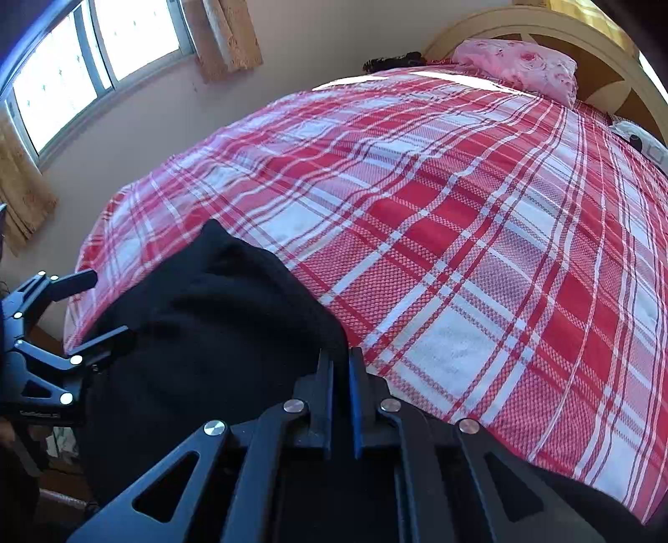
Measure the point at [354, 141] to the point at [305, 245], straight line. Measure in cm. -> 18.2 cm
Is the point at [514, 121] nearer to the camera than the point at [297, 227], or the other way round? -> the point at [297, 227]
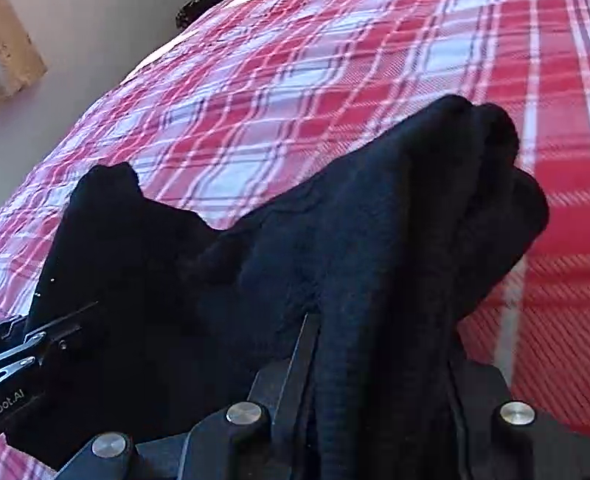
Measure the point at [155, 122] to the point at [70, 77], straight line. Measure in cm. -> 135.4 cm
Is the point at [155, 122] nearer to the camera than the point at [70, 77], or the other way round? -> the point at [155, 122]
